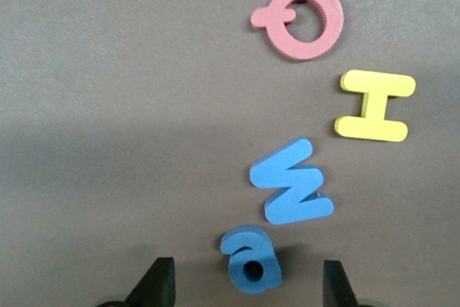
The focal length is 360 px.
Prompt: Within 5 centimeters, is the end effector aimed at the small yellow foam letter at 377,85?
A: Yes
B: No
Response: B

